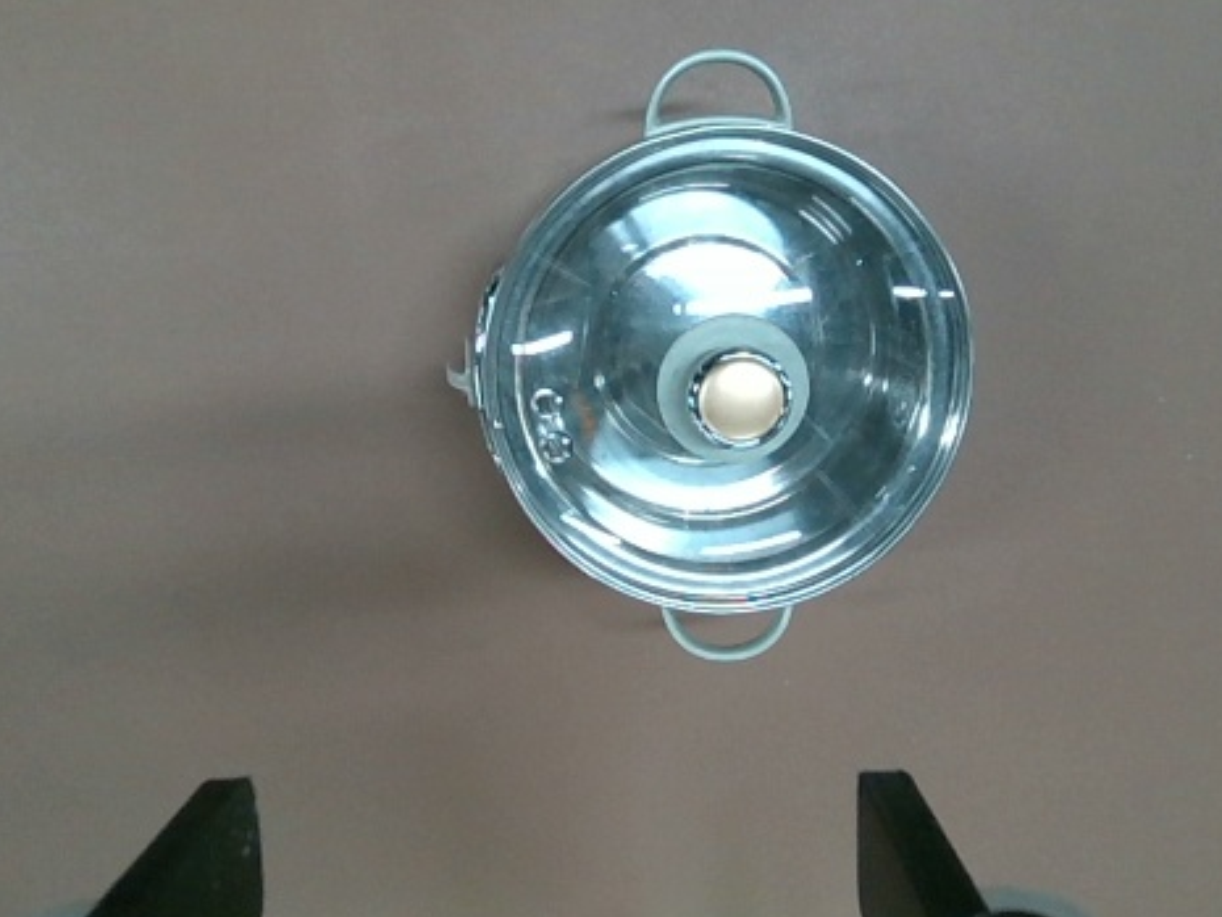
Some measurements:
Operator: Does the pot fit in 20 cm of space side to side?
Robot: no
